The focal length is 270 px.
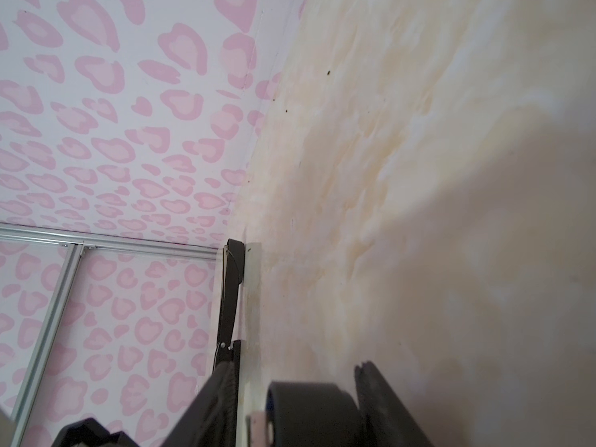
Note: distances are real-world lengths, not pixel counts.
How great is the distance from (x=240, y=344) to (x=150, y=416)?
561 mm

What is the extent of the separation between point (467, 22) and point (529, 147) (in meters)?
0.052

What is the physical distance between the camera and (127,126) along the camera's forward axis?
0.465 meters

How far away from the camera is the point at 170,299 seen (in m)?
0.828

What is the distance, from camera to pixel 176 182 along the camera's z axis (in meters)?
0.601

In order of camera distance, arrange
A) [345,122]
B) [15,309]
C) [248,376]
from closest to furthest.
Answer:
[345,122], [248,376], [15,309]

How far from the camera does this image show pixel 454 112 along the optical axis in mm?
95

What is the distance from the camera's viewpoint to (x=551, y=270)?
2.55 inches

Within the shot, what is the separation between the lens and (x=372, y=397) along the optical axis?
76mm

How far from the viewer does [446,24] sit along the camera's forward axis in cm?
10.4

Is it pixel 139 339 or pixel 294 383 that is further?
pixel 139 339

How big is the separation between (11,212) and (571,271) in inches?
39.76

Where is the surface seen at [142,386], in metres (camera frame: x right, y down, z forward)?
(-0.421, 0.411, 0.719)

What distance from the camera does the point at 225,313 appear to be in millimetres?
374

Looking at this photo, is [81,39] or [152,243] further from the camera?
[152,243]

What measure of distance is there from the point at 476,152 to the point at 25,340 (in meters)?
0.986

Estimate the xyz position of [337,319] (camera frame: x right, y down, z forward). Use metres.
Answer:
(0.021, 0.049, 0.149)

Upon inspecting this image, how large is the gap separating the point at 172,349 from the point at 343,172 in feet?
2.690

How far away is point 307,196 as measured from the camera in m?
0.209

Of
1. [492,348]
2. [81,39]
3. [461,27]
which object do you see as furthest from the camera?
[81,39]

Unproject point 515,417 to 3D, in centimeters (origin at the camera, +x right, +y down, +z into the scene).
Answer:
(5.4, 4.5, 6.7)

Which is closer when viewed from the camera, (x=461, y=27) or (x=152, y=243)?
(x=461, y=27)

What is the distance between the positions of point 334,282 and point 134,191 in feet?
2.053
